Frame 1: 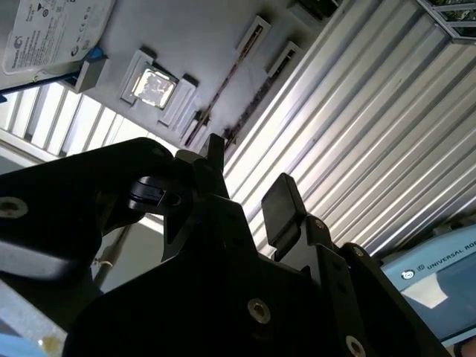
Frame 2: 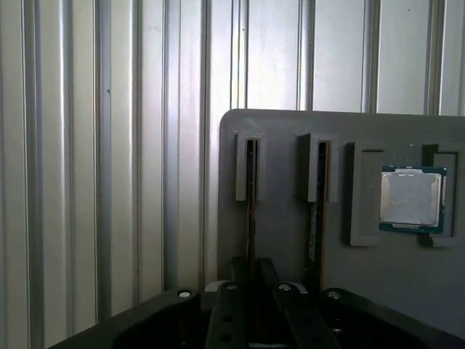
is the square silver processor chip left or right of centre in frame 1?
Left.
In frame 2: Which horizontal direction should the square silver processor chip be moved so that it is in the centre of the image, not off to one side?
Left.
